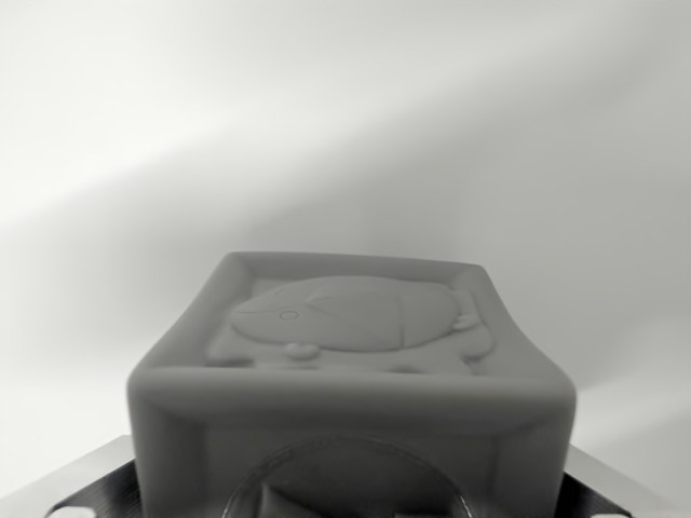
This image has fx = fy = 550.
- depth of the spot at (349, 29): 0.115 m
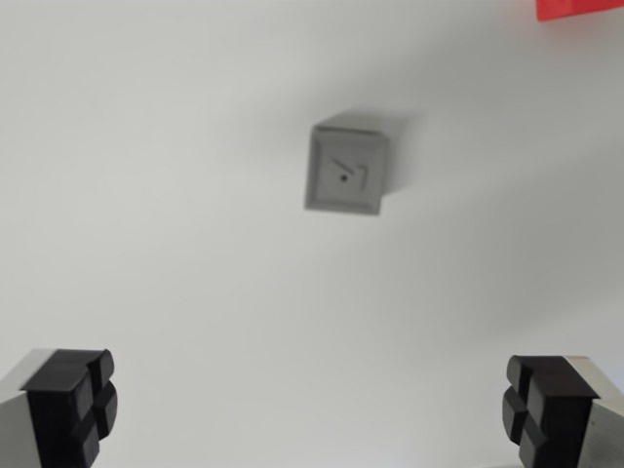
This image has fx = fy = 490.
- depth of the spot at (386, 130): 0.381 m
